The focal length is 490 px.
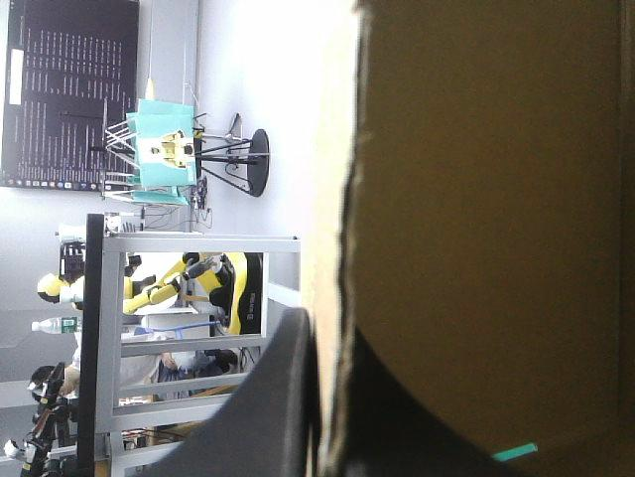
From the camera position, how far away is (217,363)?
3.286 metres

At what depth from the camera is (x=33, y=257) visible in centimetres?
432.8

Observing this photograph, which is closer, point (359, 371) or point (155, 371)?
point (359, 371)

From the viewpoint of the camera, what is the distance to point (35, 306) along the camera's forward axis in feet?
14.145

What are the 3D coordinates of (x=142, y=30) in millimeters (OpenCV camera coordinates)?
(-1579, -1700, 4582)

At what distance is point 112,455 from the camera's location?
1649 mm

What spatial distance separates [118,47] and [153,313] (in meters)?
2.628

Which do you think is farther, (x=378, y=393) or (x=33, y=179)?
(x=33, y=179)

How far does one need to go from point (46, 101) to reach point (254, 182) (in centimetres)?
224.3

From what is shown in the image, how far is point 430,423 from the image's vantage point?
0.231ft

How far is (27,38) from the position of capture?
4.314 metres

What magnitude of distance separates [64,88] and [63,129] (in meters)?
0.365

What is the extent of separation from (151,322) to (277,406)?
3.517 m

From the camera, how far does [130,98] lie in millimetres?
4604

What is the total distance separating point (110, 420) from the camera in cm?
156.9

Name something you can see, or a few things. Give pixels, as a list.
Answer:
- board (475, 198)

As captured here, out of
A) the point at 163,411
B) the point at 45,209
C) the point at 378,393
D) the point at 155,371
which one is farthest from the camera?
the point at 45,209

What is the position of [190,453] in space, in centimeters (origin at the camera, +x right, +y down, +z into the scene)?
(-1.5, 3.0, 6.3)
